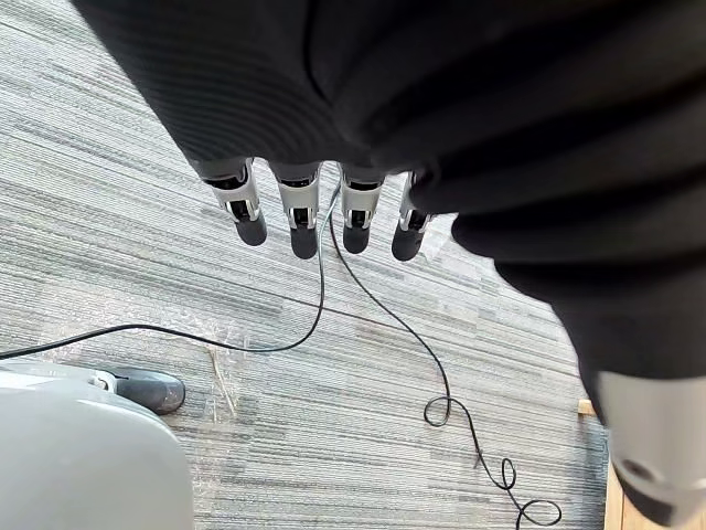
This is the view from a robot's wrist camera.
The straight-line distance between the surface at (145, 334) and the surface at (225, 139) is 60.5 centimeters.
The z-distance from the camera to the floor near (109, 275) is 56.3 centimeters.
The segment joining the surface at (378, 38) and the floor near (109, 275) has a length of 66.7 centimeters.
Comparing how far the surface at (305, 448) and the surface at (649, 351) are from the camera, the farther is the surface at (305, 448).
